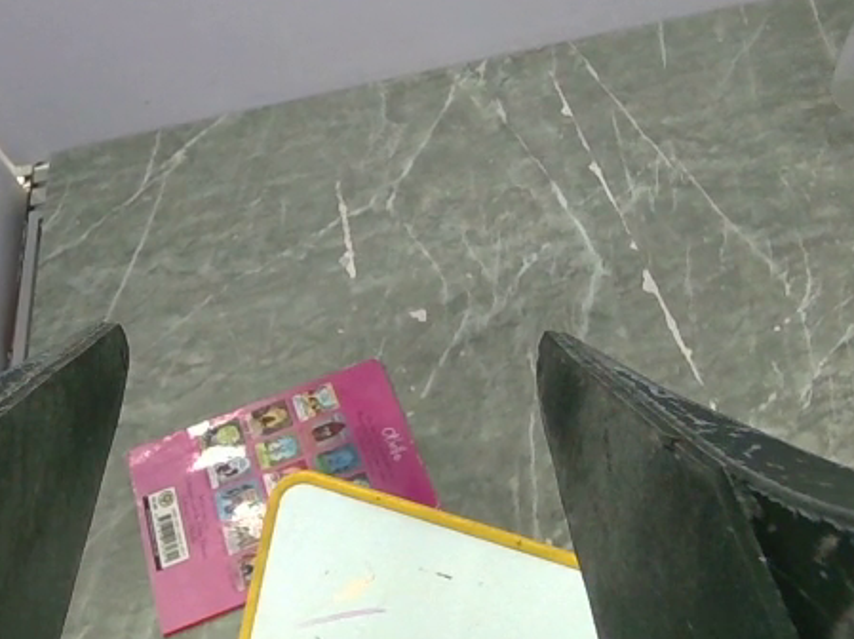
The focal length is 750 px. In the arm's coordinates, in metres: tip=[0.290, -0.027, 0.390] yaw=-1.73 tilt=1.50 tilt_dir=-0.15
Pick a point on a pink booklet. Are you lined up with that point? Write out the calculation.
Pink booklet: pixel (200, 482)
Where the gripper would land, going straight down: (415, 608)
Error right in the picture ≈ -0.152 m
Error up in the picture ≈ 0.104 m
Picture right, in the arm's axes = (cos(yaw), sin(yaw)) = (cos(-1.73), sin(-1.73)) = (-0.159, -0.987)
Picture up, in the arm's axes = (-sin(yaw), cos(yaw)) = (0.987, -0.159)
Move = error right · picture right + error up · picture up = -0.152 · (-0.159, -0.987) + 0.104 · (0.987, -0.159) = (0.127, 0.133) m
New position = tip + move = (0.290, -0.027) + (0.127, 0.133) = (0.417, 0.106) m
Distance to move = √(0.127² + 0.133²) = 0.184 m
Lined up (within 0.02 m)? 0.184 ≥ 0.02, so no
